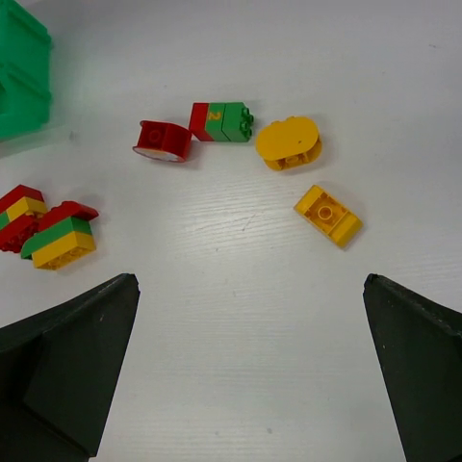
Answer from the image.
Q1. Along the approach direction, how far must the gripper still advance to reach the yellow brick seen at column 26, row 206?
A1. approx. 235 mm

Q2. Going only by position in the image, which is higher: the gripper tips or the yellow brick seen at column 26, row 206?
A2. the yellow brick seen at column 26, row 206

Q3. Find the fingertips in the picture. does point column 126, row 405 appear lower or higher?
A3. lower

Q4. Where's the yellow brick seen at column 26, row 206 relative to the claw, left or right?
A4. left

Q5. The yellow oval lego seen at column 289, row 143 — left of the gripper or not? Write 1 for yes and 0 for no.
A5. 0

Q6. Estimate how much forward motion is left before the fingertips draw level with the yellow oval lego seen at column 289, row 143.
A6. approx. 223 mm

